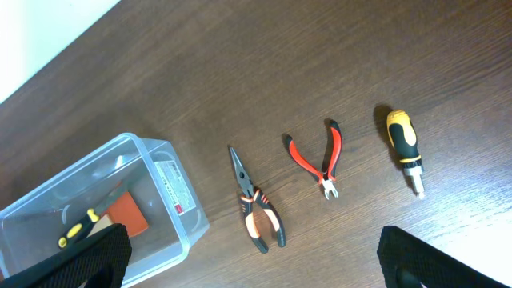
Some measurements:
Q: Is the gripper going to be short of the red-handled pliers at (324, 177) even after moving 400 mm in the direction it points?
A: No
Q: Tell me if the red-handled pliers at (324, 177) is further right than the fingers.
A: Yes
